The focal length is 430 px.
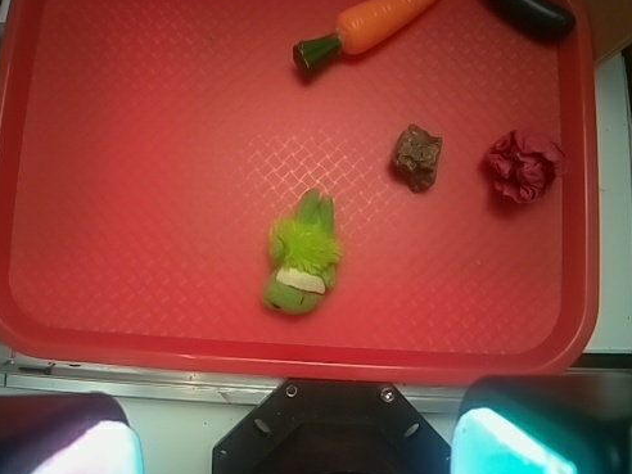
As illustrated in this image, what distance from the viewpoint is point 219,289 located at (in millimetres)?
275

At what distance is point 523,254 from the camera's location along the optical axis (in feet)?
0.968

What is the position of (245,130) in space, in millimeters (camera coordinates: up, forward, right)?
(73, 289, -47)

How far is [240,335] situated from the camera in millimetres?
273

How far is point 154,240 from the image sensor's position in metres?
0.275

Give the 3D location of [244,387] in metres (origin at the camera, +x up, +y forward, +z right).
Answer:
(-0.098, 0.269, -0.046)

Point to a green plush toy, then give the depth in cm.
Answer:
(302, 256), 25.2 cm

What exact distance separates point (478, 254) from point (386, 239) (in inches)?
2.52

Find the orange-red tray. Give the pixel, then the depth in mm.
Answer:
(152, 100), 286 mm

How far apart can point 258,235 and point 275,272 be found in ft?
0.114

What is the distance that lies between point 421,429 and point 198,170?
0.723ft

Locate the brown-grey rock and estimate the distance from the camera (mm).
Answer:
(416, 156), 276 mm

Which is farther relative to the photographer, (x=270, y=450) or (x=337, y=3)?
(x=337, y=3)

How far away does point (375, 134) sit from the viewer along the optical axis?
296 mm

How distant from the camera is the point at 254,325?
0.899 feet

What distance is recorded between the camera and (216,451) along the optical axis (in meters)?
0.253

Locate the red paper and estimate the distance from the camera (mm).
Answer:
(523, 165), 269 mm

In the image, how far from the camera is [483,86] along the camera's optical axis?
30.7 centimetres

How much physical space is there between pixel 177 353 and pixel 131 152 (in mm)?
139
